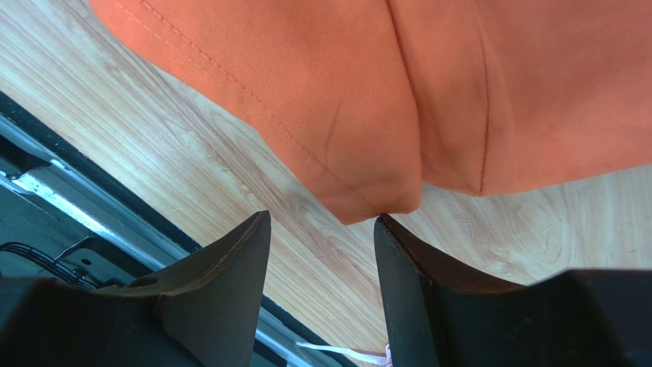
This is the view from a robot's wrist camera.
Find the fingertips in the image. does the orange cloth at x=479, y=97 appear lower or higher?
higher

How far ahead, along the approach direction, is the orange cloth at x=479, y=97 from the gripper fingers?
2.3 cm

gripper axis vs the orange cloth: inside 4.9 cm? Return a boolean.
false

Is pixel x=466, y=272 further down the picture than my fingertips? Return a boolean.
true

